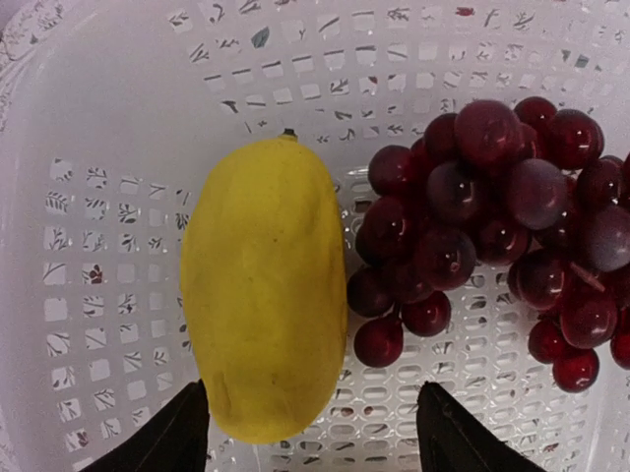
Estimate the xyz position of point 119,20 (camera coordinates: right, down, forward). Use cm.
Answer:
(-5.9, -6.5, 7.7)

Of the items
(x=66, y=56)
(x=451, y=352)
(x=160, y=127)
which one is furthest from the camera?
(x=451, y=352)

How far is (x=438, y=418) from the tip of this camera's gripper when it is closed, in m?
0.04

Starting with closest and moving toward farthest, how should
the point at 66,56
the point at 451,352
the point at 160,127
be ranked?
the point at 66,56 → the point at 160,127 → the point at 451,352

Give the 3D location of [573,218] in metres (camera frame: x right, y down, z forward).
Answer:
(0.081, -0.004, 0.083)

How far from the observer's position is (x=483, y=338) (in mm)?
136

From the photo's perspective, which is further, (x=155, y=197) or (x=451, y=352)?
(x=451, y=352)

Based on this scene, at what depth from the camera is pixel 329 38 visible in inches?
4.23

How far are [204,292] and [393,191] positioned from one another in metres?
0.07

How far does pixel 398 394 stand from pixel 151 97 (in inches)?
6.27

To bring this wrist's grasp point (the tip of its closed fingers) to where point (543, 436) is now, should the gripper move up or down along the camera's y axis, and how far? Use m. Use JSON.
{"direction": "down", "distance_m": 0.055}

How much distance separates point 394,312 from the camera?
0.419ft

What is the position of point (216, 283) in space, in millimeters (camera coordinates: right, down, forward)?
(-30, 16, 102)

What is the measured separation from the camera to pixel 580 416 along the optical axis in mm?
121

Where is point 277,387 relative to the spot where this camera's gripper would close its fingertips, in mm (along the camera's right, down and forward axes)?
(-12, -1, 6)

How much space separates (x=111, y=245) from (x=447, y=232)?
0.10 metres

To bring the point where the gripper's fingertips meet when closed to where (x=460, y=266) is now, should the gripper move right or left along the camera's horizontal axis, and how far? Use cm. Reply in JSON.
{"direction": "right", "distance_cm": 4.3}

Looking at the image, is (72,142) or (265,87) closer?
(72,142)

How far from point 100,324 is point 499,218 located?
12.7 cm

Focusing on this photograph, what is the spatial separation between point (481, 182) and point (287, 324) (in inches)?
2.79

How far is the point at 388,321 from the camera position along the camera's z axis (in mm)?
126

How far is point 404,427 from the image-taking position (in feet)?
0.45

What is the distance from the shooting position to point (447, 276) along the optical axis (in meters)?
0.09

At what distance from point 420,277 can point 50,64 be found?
131 mm

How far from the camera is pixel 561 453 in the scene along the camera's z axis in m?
0.12

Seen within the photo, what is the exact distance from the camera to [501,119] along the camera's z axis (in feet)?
0.26

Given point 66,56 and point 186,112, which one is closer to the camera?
point 66,56
